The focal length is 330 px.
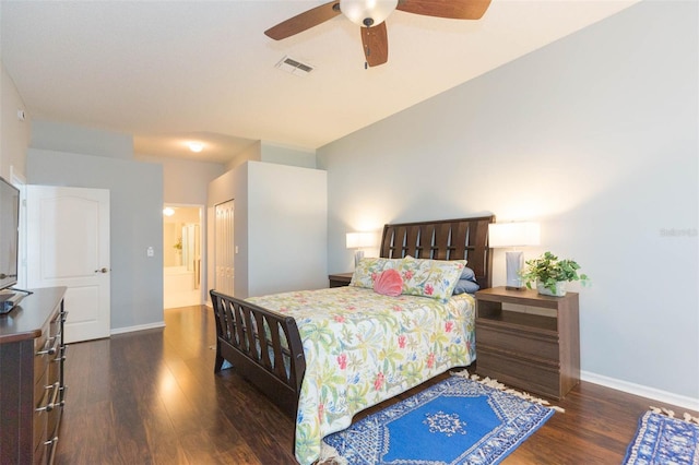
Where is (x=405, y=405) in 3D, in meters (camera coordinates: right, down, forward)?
(0.41, 1.26, 2.38)

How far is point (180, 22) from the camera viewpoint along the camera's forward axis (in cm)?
253

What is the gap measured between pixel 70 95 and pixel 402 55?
3724 mm

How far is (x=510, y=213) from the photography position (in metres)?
3.27

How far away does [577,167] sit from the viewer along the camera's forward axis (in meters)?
2.82

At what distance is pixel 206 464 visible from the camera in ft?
5.87

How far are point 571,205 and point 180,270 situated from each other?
9.01 metres

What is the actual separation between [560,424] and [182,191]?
21.7ft

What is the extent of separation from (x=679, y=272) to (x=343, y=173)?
412 cm

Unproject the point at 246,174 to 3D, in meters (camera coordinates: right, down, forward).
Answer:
(-1.55, -0.88, 4.92)

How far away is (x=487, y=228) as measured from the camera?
336 cm

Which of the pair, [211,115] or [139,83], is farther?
[211,115]

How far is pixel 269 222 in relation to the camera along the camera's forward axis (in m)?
5.04

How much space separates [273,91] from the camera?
373 cm

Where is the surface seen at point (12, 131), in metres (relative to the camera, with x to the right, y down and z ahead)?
(-3.54, -1.06, 3.45)

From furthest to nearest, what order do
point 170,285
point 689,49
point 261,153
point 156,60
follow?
point 170,285
point 261,153
point 156,60
point 689,49

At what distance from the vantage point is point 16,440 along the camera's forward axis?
1.23 metres

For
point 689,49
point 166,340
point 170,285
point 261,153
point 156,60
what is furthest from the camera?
point 170,285

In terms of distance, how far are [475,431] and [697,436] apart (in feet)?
4.15

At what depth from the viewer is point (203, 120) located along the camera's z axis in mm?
4508

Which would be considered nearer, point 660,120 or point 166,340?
point 660,120

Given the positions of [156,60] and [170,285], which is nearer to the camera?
[156,60]

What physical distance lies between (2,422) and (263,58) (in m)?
3.01
